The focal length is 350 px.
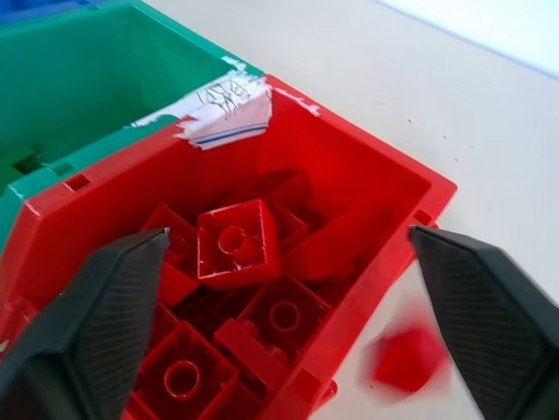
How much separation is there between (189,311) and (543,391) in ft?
0.413

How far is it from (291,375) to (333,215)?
0.115 metres

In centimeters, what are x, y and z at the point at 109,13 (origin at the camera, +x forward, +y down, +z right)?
(21.2, -12.0, -10.2)

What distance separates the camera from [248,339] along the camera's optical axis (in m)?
0.130

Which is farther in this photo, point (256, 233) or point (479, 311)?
point (256, 233)

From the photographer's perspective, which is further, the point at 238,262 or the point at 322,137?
the point at 322,137

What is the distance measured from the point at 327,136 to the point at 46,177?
0.417 feet

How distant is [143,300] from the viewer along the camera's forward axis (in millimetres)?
80

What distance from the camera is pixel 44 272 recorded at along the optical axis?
13.0 cm

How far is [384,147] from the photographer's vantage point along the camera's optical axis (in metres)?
0.172

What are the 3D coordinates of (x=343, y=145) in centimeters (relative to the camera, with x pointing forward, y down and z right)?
(17.8, -3.2, 3.6)

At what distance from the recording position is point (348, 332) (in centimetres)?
10.6

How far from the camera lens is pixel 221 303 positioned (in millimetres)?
156

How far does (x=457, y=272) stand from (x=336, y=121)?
11.7 centimetres

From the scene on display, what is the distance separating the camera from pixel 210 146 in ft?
0.555

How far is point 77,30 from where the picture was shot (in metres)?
0.204

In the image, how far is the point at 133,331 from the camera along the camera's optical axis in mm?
73

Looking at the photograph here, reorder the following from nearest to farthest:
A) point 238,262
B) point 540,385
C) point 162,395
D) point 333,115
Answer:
point 540,385
point 162,395
point 238,262
point 333,115

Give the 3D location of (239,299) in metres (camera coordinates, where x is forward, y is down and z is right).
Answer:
(0.157, 0.042, -0.016)

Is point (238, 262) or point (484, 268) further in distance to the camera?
point (238, 262)

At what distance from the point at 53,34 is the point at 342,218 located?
19.3 centimetres

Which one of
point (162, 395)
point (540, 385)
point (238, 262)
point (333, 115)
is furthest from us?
point (333, 115)

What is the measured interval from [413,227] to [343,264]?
0.071 meters
